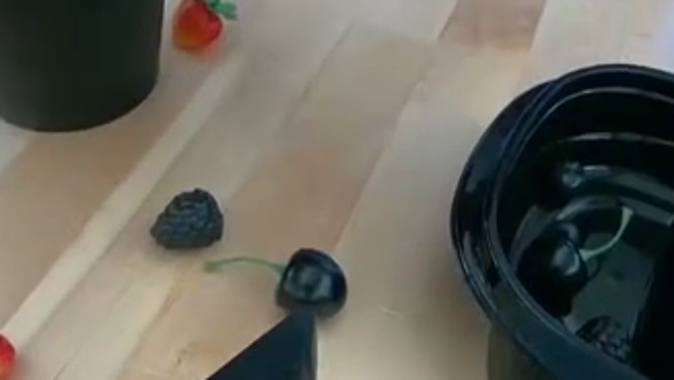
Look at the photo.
### To get rid of the blackberry seen at (188,226) with a single half-width crop, which side should I cut away, right or left?
left

### Stitching this image onto the left end of a panorama, would the black plant pot seen at (40,13) sit nearer the stitch line than the far edge?
no

